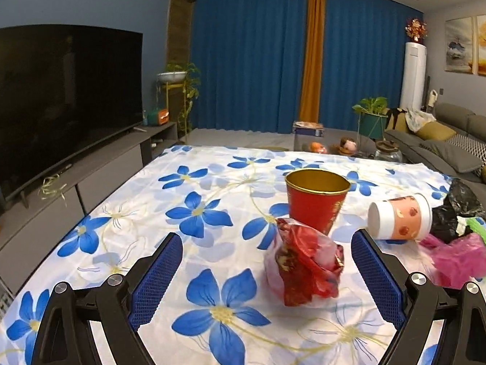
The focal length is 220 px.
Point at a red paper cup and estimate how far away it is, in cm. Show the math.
Position in the image: (317, 193)
Edge pixels: (286, 182), (340, 208)
Apparent span = sqrt((340 - 286)^2 + (208 - 182)^2) = 60 px
Actual span: about 7.0 cm
Depth = focal length * actual span / apparent span = 220 * 7.0 / 60 = 25.7 cm
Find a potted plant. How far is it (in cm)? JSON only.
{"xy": [369, 109], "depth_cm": 128.0}
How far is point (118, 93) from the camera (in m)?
1.340
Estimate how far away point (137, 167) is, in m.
1.425
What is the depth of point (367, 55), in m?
2.682
